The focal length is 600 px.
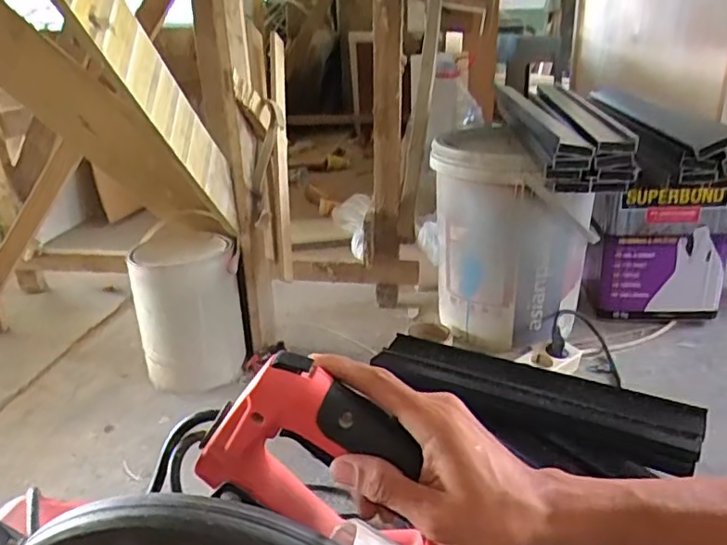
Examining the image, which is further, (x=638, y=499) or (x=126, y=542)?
(x=638, y=499)

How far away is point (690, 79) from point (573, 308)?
75.0 centimetres

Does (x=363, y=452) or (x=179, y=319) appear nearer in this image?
(x=363, y=452)

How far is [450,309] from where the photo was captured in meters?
1.120

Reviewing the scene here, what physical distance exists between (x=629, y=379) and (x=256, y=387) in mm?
849

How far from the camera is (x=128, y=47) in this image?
66.9cm

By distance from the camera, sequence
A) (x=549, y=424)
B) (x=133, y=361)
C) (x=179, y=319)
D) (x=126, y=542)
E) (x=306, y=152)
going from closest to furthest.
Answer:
(x=126, y=542) → (x=549, y=424) → (x=179, y=319) → (x=133, y=361) → (x=306, y=152)

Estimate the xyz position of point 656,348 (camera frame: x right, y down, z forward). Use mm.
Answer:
(531, 137, 1082)

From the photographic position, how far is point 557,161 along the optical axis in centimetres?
71.7

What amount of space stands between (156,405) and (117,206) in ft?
3.344

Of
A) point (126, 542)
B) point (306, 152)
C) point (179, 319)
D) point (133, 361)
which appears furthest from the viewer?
point (306, 152)

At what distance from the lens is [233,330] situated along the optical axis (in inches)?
40.30

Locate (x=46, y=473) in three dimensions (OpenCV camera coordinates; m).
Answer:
(-0.451, 0.286, 0.849)

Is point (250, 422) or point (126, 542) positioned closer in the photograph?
point (126, 542)

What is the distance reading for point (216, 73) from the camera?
2.944 feet

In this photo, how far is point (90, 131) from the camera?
1038mm

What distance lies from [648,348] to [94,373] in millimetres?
997

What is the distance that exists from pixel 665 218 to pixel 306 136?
187.5 cm

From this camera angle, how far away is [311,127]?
107.57 inches

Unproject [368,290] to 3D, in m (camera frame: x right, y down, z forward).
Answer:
(0.011, 0.037, 1.229)

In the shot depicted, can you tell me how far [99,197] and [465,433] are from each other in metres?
1.717

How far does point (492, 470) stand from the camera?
13.05 inches

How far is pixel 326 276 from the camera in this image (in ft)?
4.041
